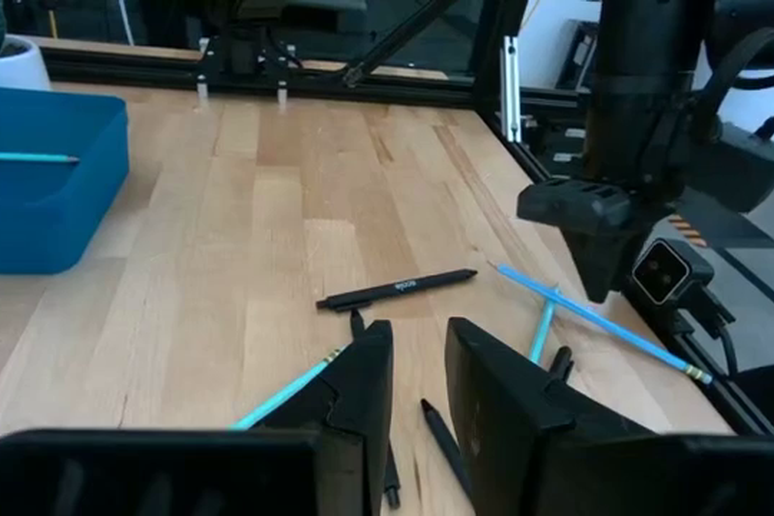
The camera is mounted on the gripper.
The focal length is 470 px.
1. How much left-right adjustment before the fingers are lined up with the black pen at pixel <354, 300>?
2.5 cm to the left.
2. What lateral offset separates the blue tray at pixel <6, 217> from the gripper's fingertips?
25.1 cm to the left.
3. What's the forward offset of the black pen at pixel <354, 300> from the fingertips along the tool axis?
~22.6 cm.
4. In the left-right direction, how far is the blue pencil at pixel <509, 273> from the fingers?
10.6 cm to the right.
5. how far forward along the approach axis is the blue tray at pixel <6, 217> relative to the finger tips
~19.6 cm.
